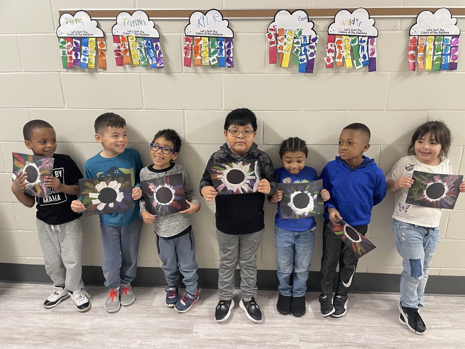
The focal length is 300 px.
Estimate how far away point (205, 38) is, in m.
1.713
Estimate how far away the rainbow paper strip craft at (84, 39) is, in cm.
174.8
